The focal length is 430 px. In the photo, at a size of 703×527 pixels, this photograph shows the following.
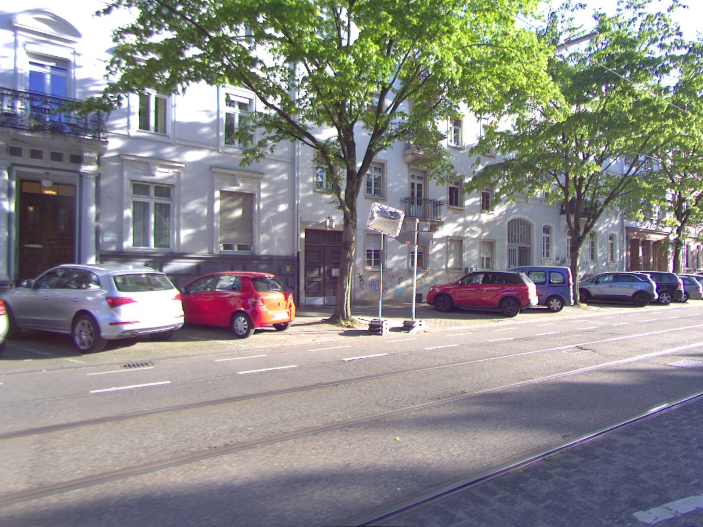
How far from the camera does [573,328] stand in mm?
11822

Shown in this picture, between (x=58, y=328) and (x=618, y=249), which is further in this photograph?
(x=618, y=249)

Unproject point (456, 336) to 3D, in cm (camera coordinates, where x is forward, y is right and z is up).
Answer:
(1075, 265, -176)

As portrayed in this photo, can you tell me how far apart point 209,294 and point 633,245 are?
3383 centimetres

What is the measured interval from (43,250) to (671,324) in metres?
19.7

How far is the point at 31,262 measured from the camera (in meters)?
14.5

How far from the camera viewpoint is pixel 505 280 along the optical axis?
15578 millimetres

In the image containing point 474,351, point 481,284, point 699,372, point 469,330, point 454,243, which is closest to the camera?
point 699,372

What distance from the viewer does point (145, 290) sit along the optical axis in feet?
29.5

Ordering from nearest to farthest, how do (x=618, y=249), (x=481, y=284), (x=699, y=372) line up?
(x=699, y=372) → (x=481, y=284) → (x=618, y=249)

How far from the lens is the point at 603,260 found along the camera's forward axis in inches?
1193

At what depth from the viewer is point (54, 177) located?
48.2 ft

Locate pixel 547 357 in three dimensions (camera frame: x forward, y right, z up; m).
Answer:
(7.67, 3.55, -1.63)

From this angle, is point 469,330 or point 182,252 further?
point 182,252

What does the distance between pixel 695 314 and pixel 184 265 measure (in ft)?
60.0

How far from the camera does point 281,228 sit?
17084 mm

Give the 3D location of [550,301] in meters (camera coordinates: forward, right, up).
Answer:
(17.19, 8.07, -1.49)

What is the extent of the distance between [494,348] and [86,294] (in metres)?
8.09

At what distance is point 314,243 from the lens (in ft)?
59.5

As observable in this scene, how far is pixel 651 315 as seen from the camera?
15.1 meters

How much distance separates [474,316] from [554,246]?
600 inches

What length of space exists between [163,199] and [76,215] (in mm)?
2583

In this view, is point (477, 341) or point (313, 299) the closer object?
point (477, 341)
